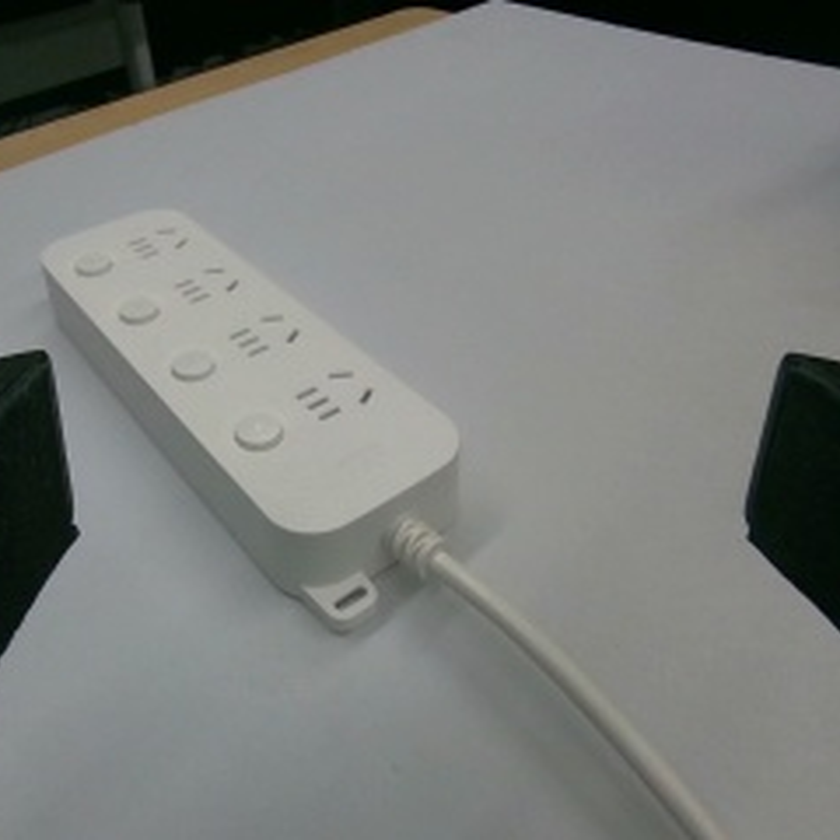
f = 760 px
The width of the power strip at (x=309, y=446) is 0.07 m.
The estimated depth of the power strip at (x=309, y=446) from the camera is 0.23 m.
